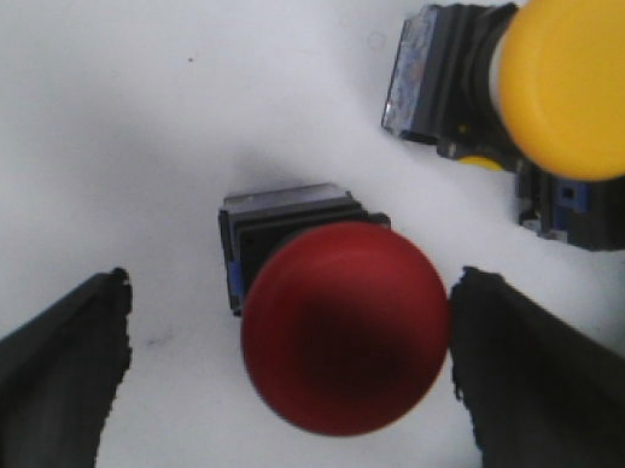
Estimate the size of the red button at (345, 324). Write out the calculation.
Physical size ≈ 3.9 cm
Opposite edges: (345, 222), (345, 434)
Size in the image = 434 - 222 = 212 px
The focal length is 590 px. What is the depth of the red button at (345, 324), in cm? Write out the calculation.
Distance from the camera = focal length * physical size / size in the image = 590 * 3.9 / 212 = 10.9 cm
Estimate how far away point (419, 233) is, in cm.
18.8
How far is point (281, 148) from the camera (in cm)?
17.7
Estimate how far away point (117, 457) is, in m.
0.178
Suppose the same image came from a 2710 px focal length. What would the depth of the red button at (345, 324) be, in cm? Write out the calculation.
Distance from the camera = focal length * physical size / size in the image = 2710 * 3.9 / 212 = 49.9 cm
